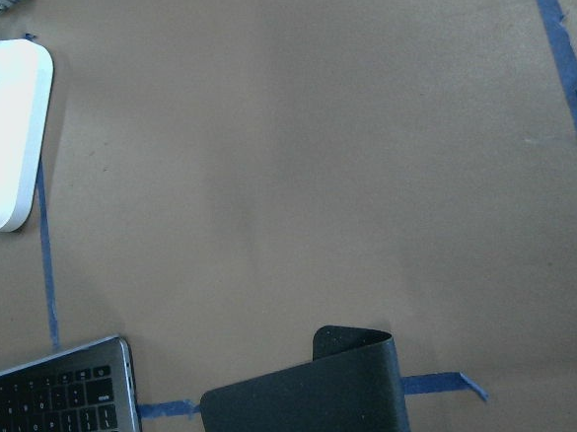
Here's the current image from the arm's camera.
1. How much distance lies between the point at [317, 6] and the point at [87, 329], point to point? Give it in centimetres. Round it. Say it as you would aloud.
Thirty centimetres
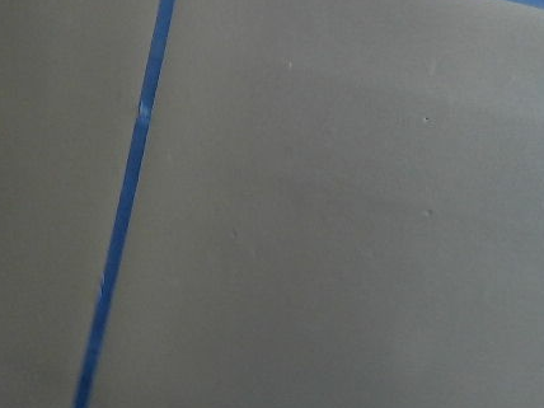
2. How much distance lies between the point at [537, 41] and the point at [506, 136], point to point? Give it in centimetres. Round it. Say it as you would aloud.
Seven centimetres
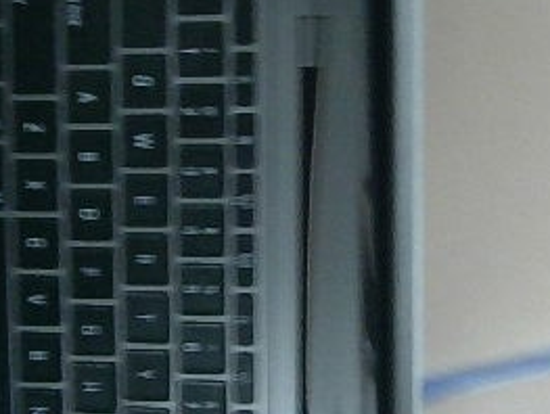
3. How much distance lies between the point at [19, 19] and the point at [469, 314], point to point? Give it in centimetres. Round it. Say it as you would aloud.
Nineteen centimetres
